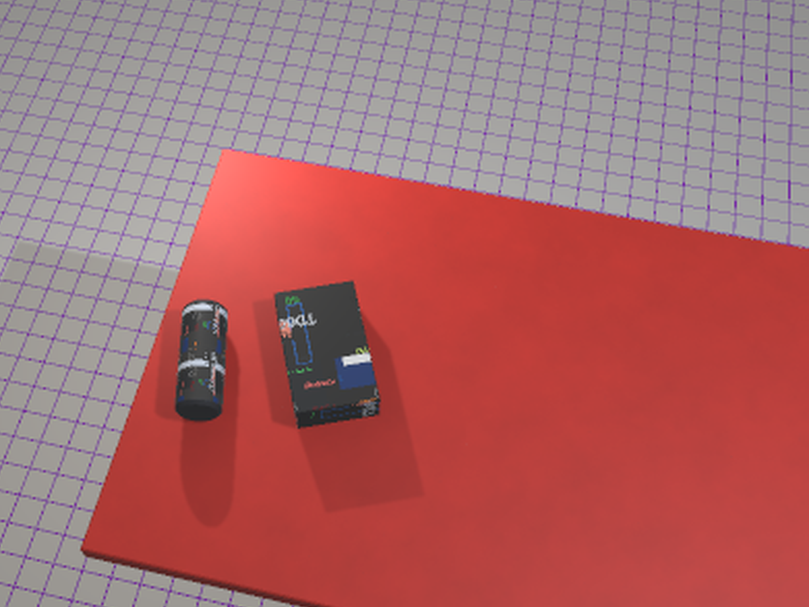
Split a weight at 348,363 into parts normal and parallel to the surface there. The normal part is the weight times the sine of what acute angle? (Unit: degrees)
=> 90
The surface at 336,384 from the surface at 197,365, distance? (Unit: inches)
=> 6
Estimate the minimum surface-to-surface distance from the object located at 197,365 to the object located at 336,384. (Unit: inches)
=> 2
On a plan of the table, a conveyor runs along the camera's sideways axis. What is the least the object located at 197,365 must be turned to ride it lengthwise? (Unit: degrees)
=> 88
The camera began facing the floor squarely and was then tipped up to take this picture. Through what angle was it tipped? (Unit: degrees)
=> 32
